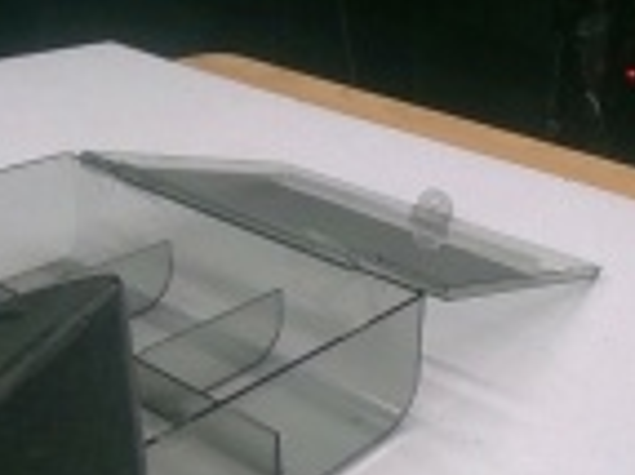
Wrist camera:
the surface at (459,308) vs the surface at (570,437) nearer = the surface at (570,437)
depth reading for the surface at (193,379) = 319 millimetres
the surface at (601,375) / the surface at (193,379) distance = 138 millimetres
